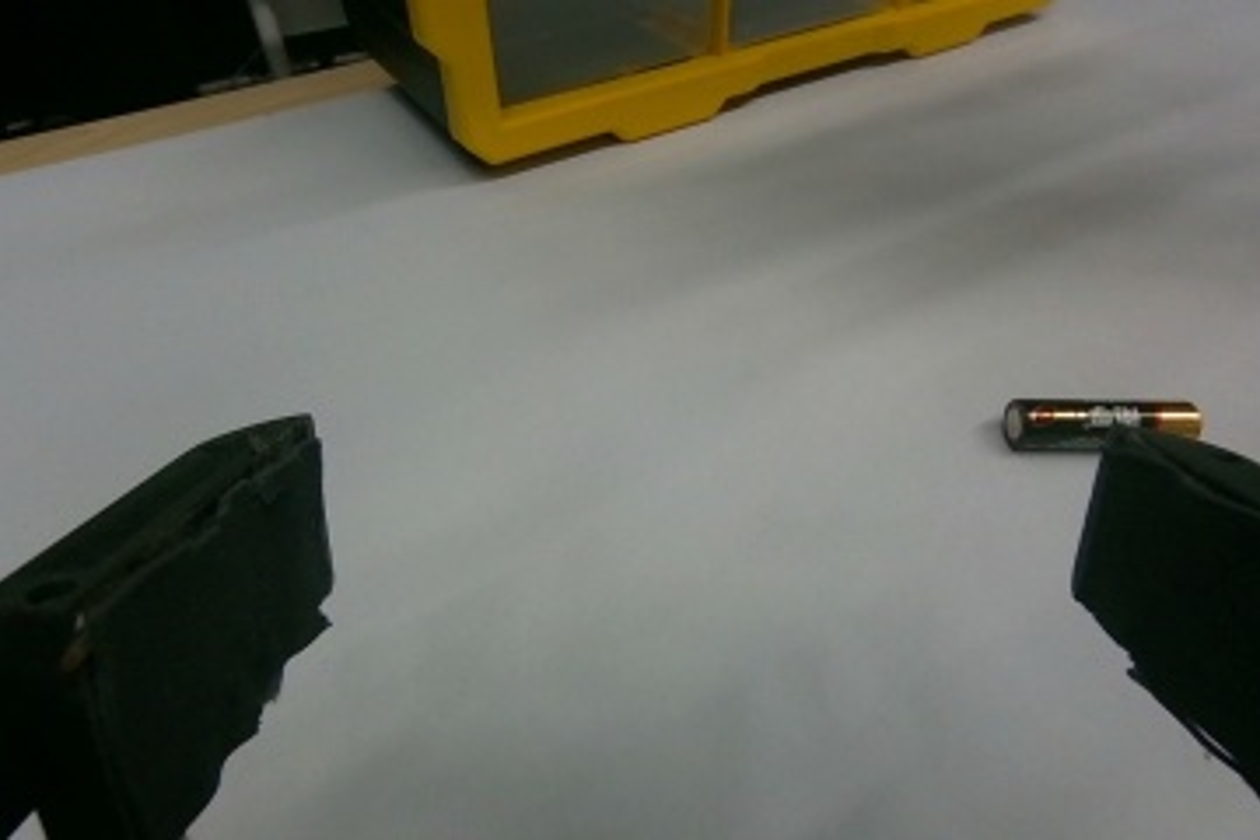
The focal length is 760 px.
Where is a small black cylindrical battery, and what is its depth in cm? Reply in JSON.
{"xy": [1044, 425], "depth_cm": 21.1}
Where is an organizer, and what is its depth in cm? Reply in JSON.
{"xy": [540, 75], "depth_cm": 32.2}
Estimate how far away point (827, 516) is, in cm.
20.4
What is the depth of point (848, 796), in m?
0.155
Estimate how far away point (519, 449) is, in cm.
22.2
